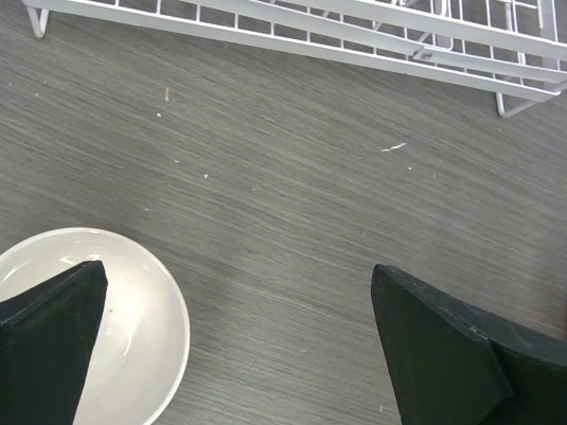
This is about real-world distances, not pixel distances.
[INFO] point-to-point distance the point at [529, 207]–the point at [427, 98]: 5 in.
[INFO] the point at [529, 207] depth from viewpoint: 17 in.
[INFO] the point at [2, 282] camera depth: 9 in.
